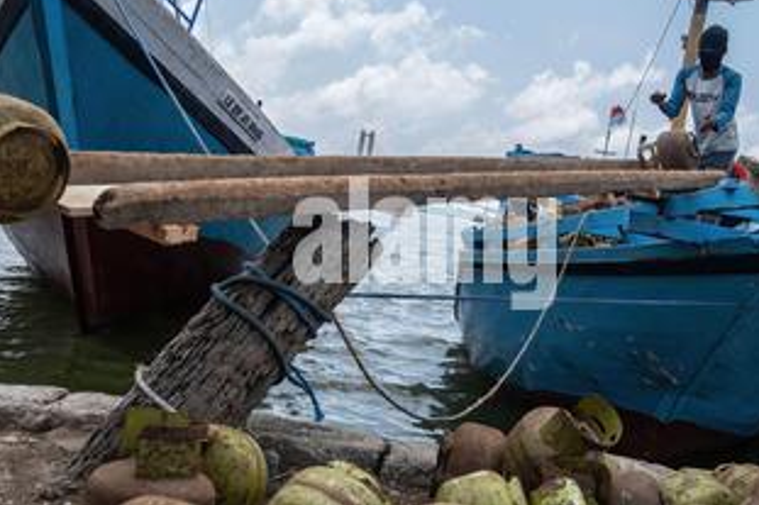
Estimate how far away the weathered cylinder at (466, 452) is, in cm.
384.2
